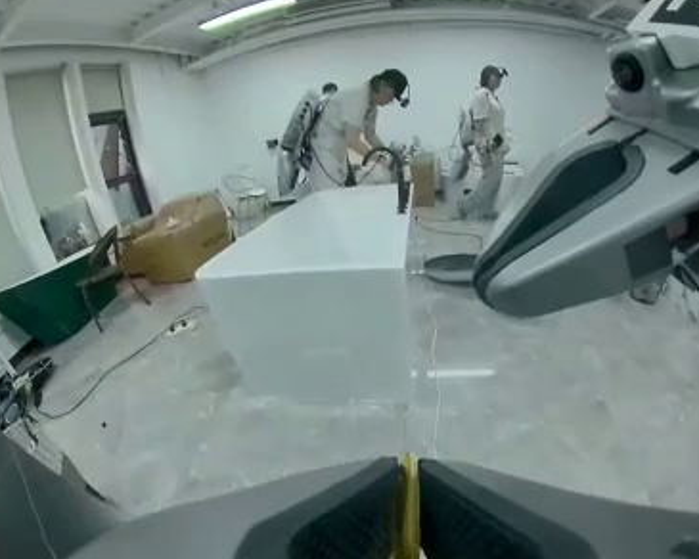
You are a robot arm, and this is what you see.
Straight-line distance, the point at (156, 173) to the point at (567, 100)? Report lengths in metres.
~5.90 meters

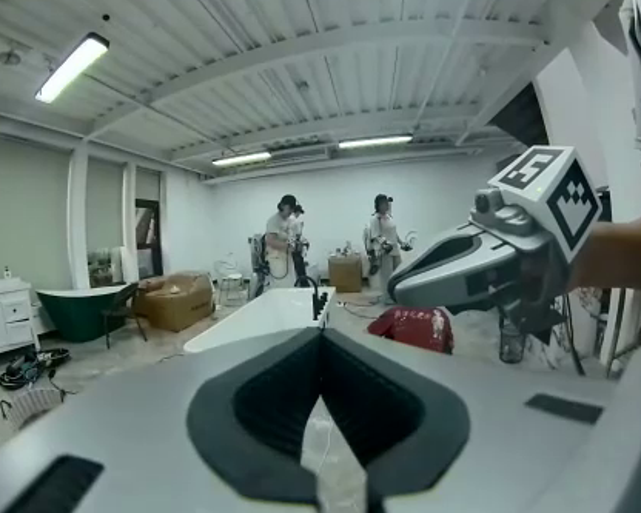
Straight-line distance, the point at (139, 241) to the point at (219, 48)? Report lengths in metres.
~3.91 meters

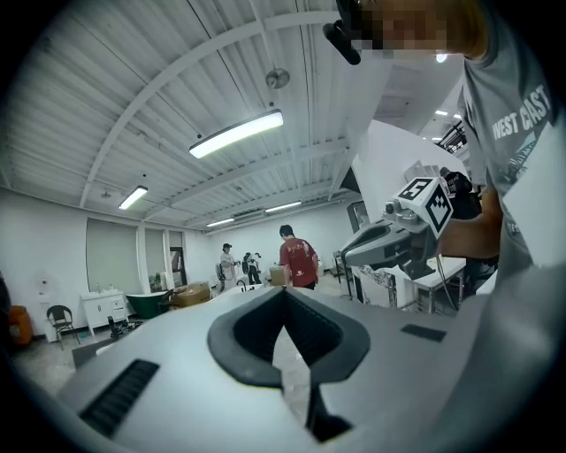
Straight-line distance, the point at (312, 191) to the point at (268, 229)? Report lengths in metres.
~2.21 meters

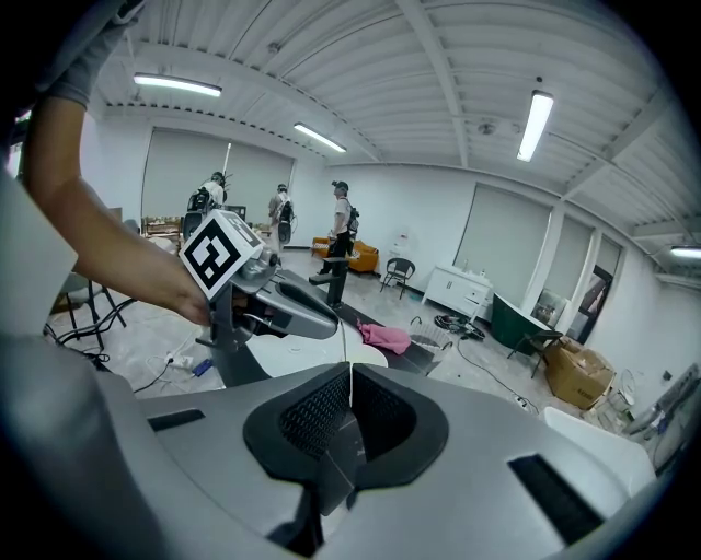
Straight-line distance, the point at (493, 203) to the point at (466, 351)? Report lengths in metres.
~2.75 meters

